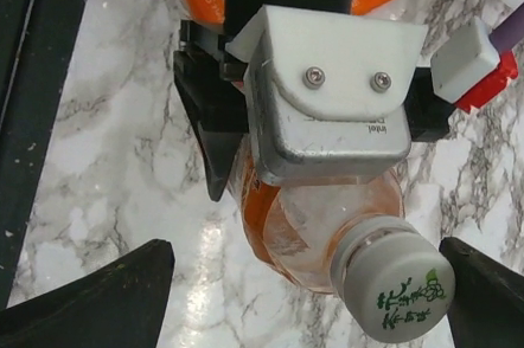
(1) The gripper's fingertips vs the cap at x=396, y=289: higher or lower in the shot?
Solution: higher
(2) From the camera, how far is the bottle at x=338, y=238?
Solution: 0.141 metres
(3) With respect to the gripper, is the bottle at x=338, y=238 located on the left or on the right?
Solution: right
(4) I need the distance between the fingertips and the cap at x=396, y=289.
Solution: 0.037 metres
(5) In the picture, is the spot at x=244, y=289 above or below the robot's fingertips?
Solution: below
